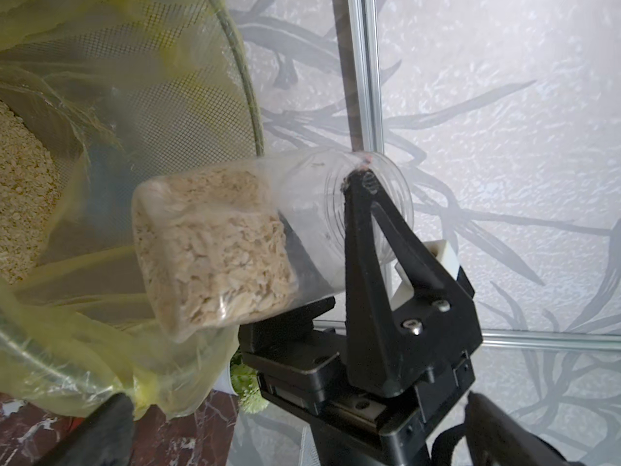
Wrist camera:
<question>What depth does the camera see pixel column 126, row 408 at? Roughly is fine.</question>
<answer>The scene depth at pixel column 126, row 408 is 0.08 metres.</answer>
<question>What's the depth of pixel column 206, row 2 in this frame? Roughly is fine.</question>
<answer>Along the camera's viewing axis, pixel column 206, row 2 is 0.24 metres out.</answer>
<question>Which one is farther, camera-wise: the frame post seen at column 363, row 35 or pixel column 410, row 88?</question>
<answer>In this photo, of the frame post seen at column 363, row 35 and pixel column 410, row 88, the more distant one is pixel column 410, row 88.</answer>
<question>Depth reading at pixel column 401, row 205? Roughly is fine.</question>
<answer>Pixel column 401, row 205 is at a depth of 0.17 metres.</answer>
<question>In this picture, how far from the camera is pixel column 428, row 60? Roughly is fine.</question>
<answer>Looking through the camera, pixel column 428, row 60 is about 0.42 metres away.</answer>
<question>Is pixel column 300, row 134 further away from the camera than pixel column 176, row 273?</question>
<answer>yep</answer>
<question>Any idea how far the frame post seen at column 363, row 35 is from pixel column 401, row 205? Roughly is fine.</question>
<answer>Taking depth into account, the frame post seen at column 363, row 35 and pixel column 401, row 205 are 0.29 metres apart.</answer>
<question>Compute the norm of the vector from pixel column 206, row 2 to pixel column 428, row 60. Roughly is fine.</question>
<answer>Measured in 3D, the distance from pixel column 206, row 2 to pixel column 428, row 60 is 0.30 metres.</answer>
